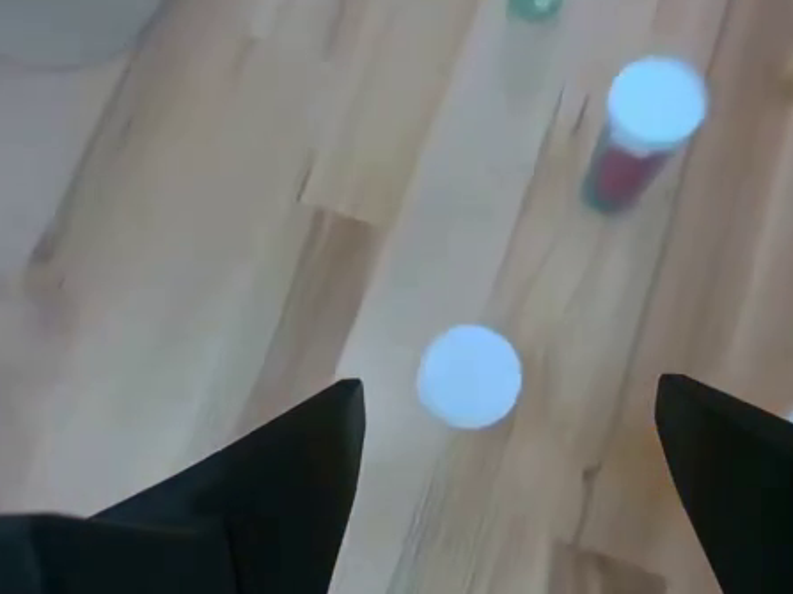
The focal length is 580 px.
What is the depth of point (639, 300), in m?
0.209
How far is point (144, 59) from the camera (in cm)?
24.1
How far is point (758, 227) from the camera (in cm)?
21.2
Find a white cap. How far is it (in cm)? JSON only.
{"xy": [471, 360], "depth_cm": 14.5}
